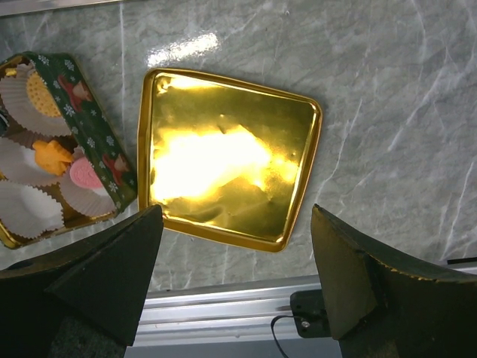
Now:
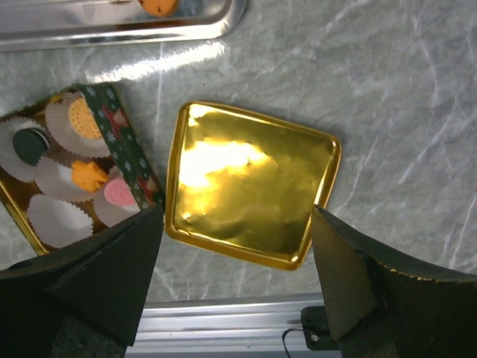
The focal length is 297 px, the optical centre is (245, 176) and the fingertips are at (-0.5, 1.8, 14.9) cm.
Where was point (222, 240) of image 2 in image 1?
[202, 223]
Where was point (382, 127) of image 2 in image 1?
[366, 88]
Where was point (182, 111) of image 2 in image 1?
[148, 81]
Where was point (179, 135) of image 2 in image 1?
[147, 109]
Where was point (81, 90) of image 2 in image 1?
[32, 58]
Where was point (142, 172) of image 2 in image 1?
[110, 151]
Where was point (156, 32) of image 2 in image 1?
out of view
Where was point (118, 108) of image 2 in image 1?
[79, 80]
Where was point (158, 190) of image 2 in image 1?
[129, 170]
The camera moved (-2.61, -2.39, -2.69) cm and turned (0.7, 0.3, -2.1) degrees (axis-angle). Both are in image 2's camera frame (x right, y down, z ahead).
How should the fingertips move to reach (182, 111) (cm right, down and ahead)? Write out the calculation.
Match in image 1: (148, 81)
Lens distortion: small
With the camera's turn undone = (148, 81) rotated by (-0.7, -0.3, 2.1) degrees = (150, 81)
Parallax in x = 150 - 182 = -32 px
Pixels from centre = 150 - 245 = -95 px
Depth = (focal length · move right - pixels from centre · move ahead) / parallax = (297 · (-2.61) - (-95) · (-2.69)) / (-32) = (-775.17 - 255.55) / (-32) = -1030.72 / (-32) = 32.2 cm
Right of the camera = (x - centre x) · depth / focal length = (182 - 245) · 32.2 / 297 = -6.8 cm
Down from the camera = (y - centre y) · depth / focal length = (111 - 176) · 32.2 / 297 = -7.0 cm
Offset = (right, down, depth) - fingertips = (-6.8, -7.0, 32.2) - (-0.5, 1.8, 14.9) = (-6.3, -8.8, 17.3) cm
Would the fingertips close on that exact spot? no
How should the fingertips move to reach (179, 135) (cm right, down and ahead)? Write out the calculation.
Match in image 1: (147, 109)
Lens distortion: small
With the camera's turn undone = (147, 109) rotated by (-0.7, -0.3, 2.1) degrees = (148, 109)
Parallax in x = 148 - 179 = -31 px
Pixels from centre = 148 - 245 = -97 px
Depth = (focal length · move right - pixels from centre · move ahead) / parallax = (297 · (-2.61) - (-97) · (-2.69)) / (-31) = (-775.17 - 260.93) / (-31) = -1036.1 / (-31) = 33.4 cm
Right of the camera = (x - centre x) · depth / focal length = (179 - 245) · 33.4 / 297 = -7.4 cm
Down from the camera = (y - centre y) · depth / focal length = (135 - 176) · 33.4 / 297 = -4.6 cm
Offset = (right, down, depth) - fingertips = (-7.4, -4.6, 33.4) - (-0.5, 1.8, 14.9) = (-6.9, -6.4, 18.5) cm
Would the fingertips close on that exact spot? no
